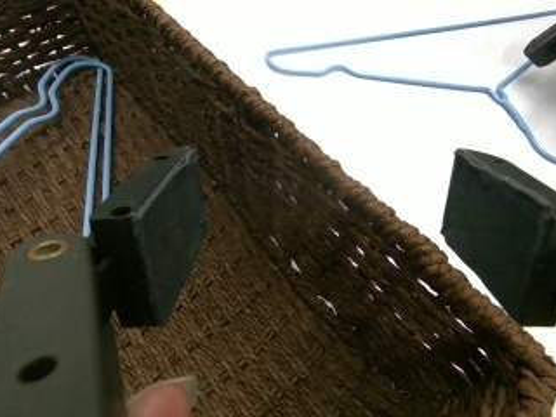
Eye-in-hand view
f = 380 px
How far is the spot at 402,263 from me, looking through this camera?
133 millimeters
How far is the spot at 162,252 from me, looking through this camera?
88 millimeters
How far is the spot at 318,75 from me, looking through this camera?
350 millimeters
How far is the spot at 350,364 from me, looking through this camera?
213 millimeters
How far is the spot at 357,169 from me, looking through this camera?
292 millimeters
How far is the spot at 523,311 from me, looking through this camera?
81 millimeters
